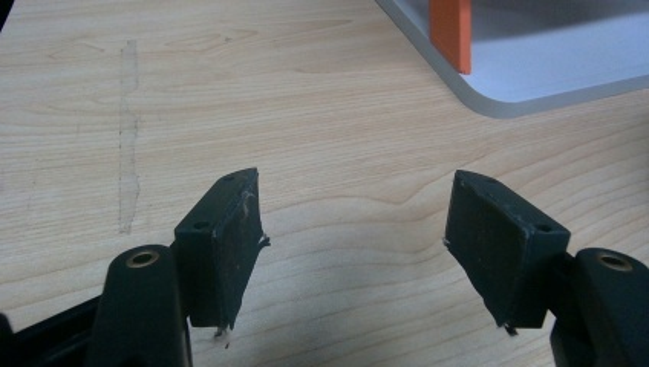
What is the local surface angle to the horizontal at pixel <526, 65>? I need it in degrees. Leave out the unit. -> 1
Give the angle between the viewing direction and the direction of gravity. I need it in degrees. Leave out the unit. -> 36
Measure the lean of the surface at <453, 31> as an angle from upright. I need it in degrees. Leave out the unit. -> 2
